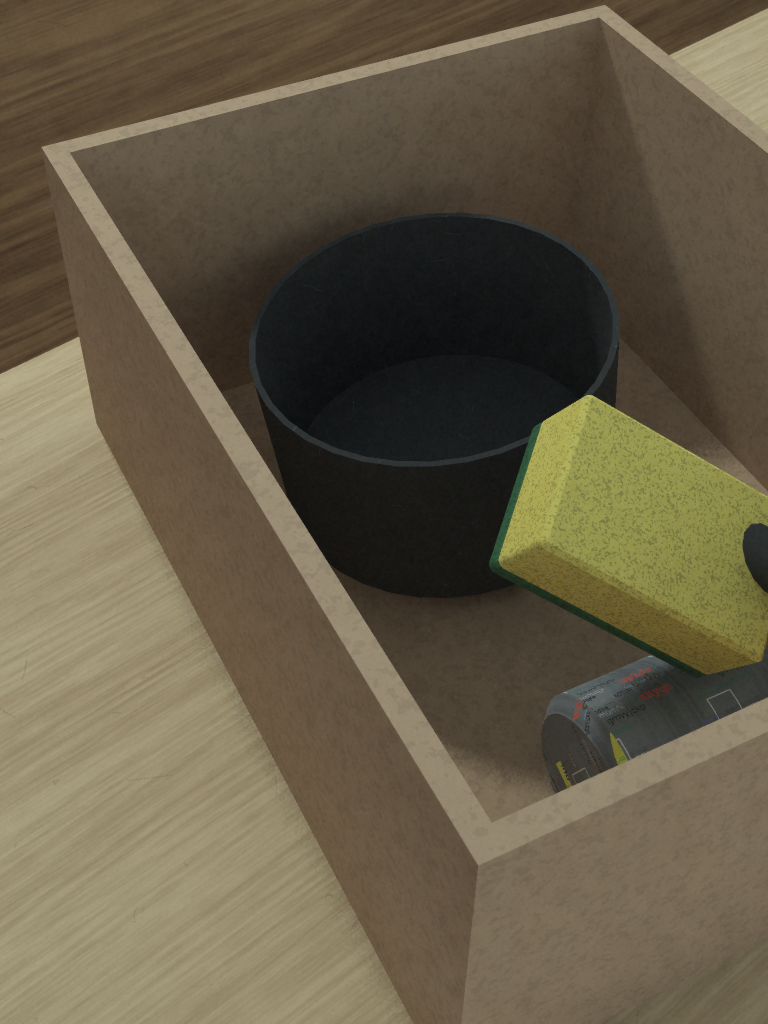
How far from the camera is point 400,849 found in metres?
0.457

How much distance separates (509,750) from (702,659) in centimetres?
11.7

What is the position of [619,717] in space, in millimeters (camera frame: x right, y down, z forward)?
(89, 78, 528)

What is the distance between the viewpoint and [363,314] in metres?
0.727

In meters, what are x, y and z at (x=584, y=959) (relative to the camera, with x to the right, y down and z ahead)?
(0.068, 0.152, 0.474)

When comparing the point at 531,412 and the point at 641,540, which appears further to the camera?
the point at 531,412

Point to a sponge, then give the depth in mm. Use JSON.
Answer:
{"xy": [636, 539], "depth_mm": 498}

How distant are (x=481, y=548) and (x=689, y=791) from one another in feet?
0.749

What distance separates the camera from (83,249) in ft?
2.026

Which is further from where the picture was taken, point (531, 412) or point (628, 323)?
point (628, 323)

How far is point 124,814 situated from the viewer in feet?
1.931

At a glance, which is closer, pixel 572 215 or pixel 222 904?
pixel 222 904

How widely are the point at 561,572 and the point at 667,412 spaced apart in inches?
11.27

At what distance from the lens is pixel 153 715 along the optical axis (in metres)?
0.623

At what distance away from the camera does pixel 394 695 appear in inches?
16.67

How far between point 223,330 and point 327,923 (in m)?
0.322

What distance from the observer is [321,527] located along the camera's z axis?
25.83 inches

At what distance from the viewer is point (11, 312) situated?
45.53 inches
